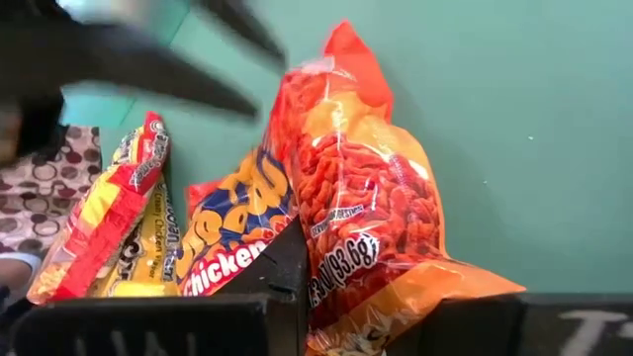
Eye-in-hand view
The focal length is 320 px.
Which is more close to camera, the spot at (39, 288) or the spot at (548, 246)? The spot at (39, 288) and the spot at (548, 246) differ in depth, and the closer of them is the spot at (548, 246).
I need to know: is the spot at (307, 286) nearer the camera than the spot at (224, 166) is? Yes.
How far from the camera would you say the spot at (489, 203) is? The spot at (489, 203) is at a depth of 10.5 centimetres.
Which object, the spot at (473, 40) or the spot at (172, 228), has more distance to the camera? Of the spot at (473, 40) and the spot at (172, 228), the one with the larger depth is the spot at (172, 228).
